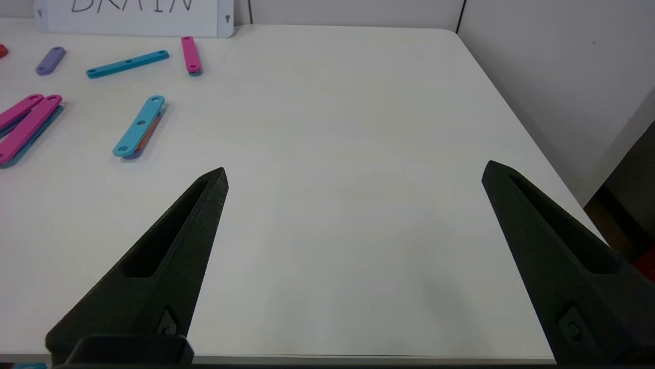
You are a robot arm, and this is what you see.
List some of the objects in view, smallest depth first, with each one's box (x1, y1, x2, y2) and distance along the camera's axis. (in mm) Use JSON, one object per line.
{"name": "blue plastic strip", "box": [113, 95, 165, 157], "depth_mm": 340}
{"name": "pink plastic strip", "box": [0, 95, 62, 165], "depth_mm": 342}
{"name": "pink plastic strip", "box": [0, 94, 43, 131], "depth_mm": 375}
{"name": "blue plastic strip", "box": [86, 50, 169, 79], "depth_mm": 468}
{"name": "pink plastic strip", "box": [181, 36, 202, 73], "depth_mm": 479}
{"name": "purple plastic strip", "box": [36, 47, 67, 75], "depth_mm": 502}

